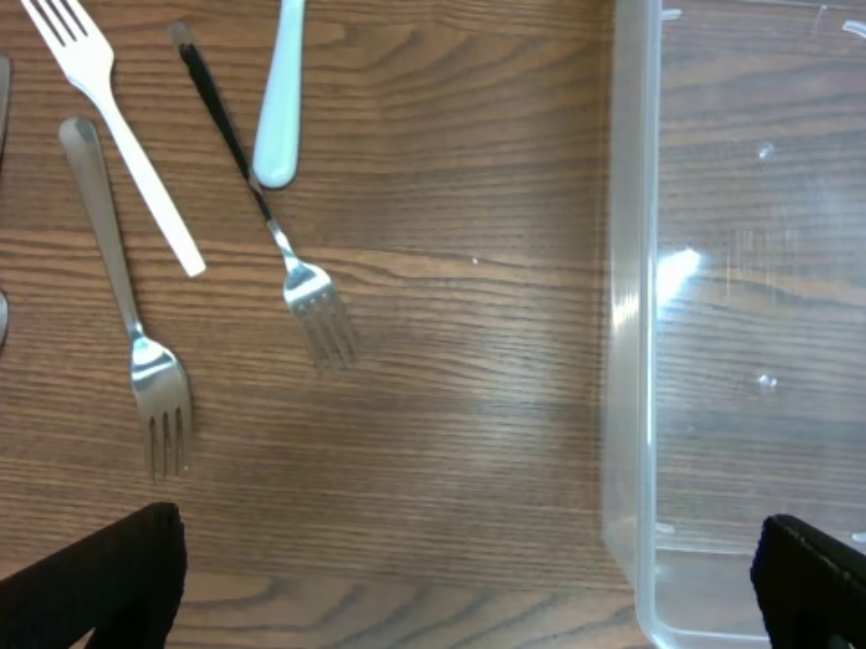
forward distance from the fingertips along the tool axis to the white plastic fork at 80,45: 0.263 m
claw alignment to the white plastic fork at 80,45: left 0.204 m, up 0.071 m
